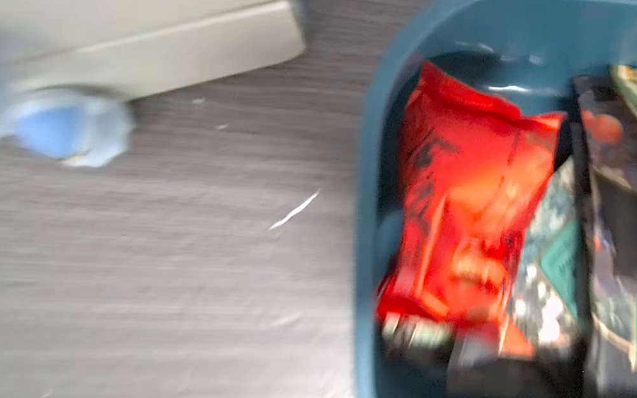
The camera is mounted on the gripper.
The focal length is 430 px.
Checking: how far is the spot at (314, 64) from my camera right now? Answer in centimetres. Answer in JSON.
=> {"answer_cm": 19.8}
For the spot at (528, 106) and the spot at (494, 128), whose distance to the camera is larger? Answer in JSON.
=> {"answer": "spot at (528, 106)"}
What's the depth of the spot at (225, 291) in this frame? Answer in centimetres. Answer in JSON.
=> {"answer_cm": 20.1}
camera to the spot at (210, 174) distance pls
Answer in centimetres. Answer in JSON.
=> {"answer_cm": 20.1}
